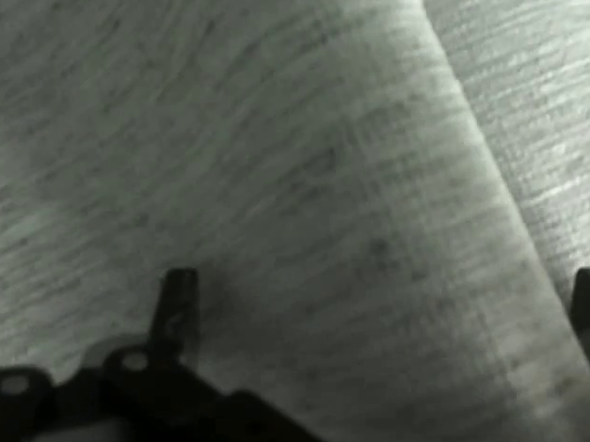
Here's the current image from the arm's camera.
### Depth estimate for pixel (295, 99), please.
approximately 14.1 cm

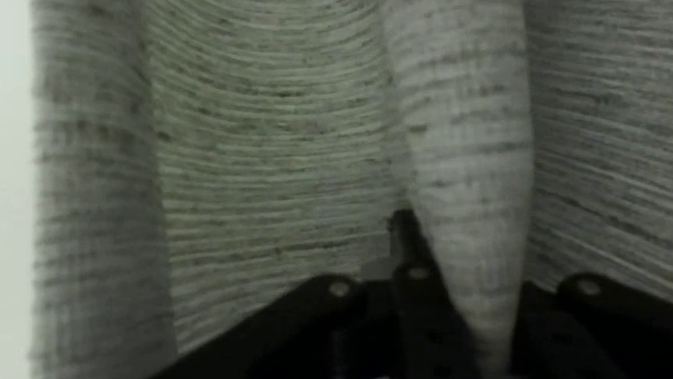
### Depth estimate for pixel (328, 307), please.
approximately 11.4 cm

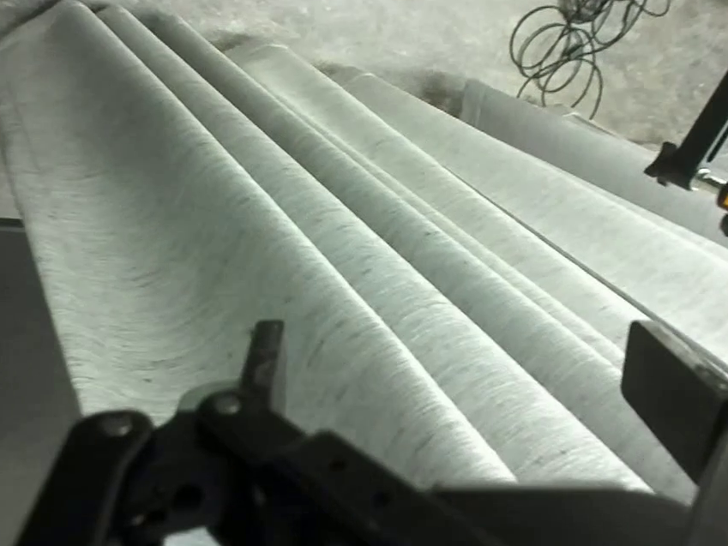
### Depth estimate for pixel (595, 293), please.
approximately 66.5 cm

